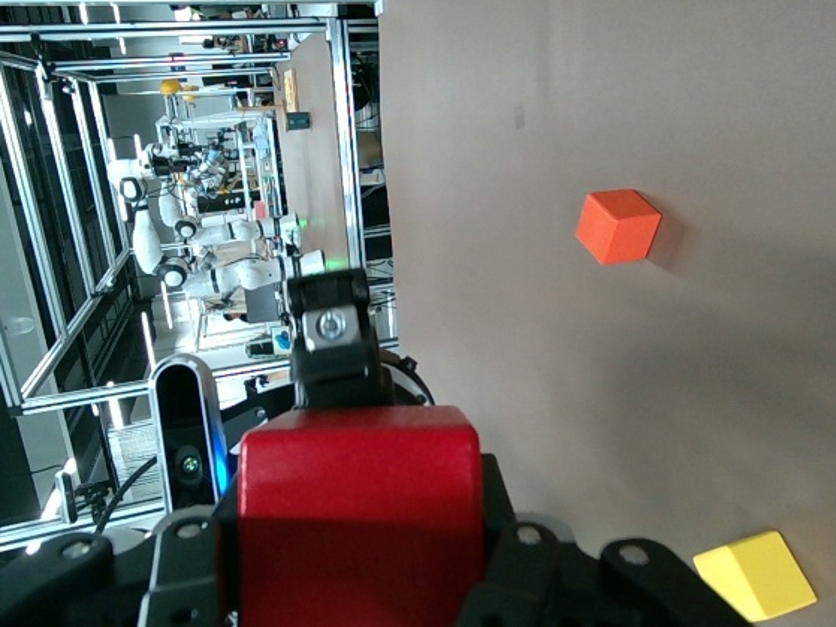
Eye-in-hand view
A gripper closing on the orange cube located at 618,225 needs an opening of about 3 in.
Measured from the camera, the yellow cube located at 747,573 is 16 in away.
